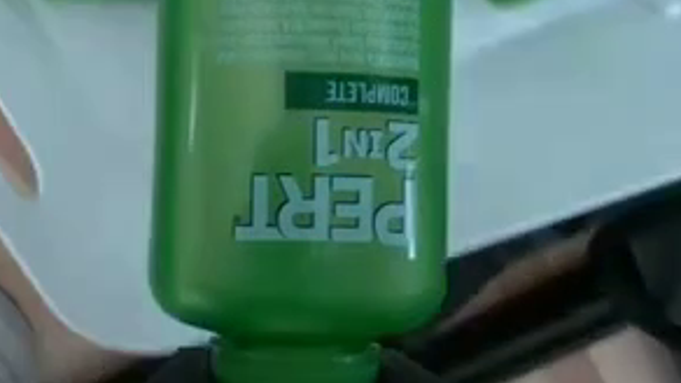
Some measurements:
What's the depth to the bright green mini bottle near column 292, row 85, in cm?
8.9 centimeters
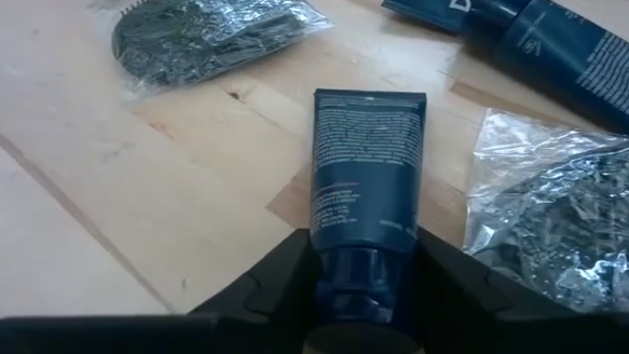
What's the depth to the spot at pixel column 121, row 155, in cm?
14.2 centimeters
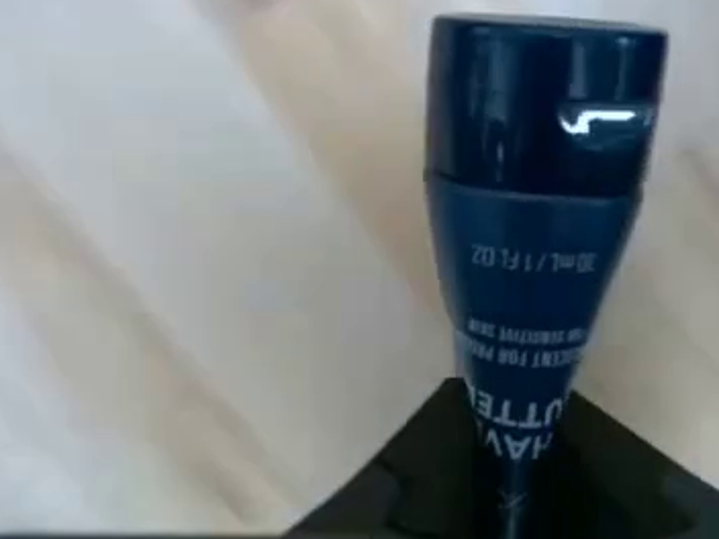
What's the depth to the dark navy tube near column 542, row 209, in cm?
7.1 centimeters
